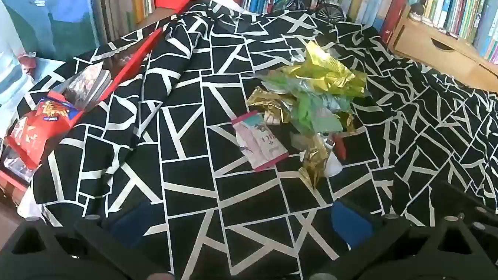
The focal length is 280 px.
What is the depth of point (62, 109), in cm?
31.0
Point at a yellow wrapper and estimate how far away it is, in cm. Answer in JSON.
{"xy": [324, 73], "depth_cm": 37.0}
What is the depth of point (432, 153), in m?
0.41
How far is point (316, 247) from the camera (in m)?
0.32
